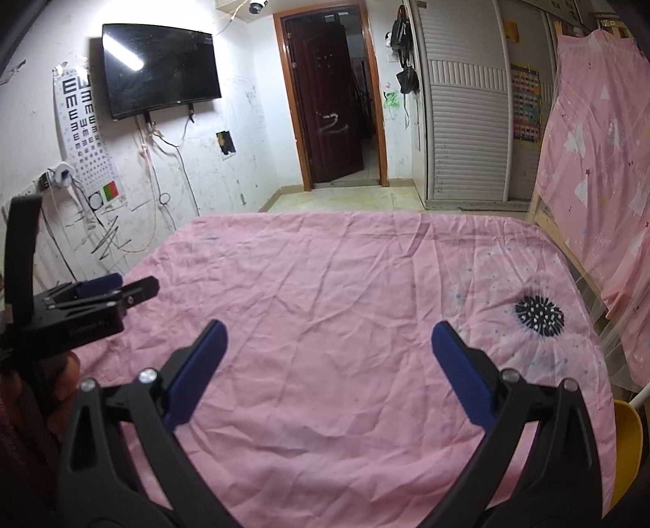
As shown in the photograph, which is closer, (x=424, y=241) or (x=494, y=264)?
(x=494, y=264)

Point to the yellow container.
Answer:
(628, 443)

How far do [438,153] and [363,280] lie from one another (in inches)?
72.32

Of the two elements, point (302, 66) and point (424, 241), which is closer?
point (424, 241)

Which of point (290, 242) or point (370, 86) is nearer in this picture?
point (290, 242)

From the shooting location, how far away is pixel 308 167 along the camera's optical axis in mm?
2539

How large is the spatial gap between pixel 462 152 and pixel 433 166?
269 mm

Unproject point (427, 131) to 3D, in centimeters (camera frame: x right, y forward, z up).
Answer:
(73.0, 157.9, 92.1)

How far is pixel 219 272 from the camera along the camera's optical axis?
0.869ft

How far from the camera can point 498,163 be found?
5.182 feet

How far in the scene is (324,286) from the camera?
225 millimetres

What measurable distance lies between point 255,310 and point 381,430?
0.143 m

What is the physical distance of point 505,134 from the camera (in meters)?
1.428

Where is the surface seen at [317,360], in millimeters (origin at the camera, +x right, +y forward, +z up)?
(-8, 162, -72)

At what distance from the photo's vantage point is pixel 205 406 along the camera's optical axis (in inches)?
5.21

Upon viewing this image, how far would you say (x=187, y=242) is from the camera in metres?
0.339

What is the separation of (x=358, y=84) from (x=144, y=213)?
2698mm

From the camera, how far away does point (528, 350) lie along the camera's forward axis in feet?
0.418
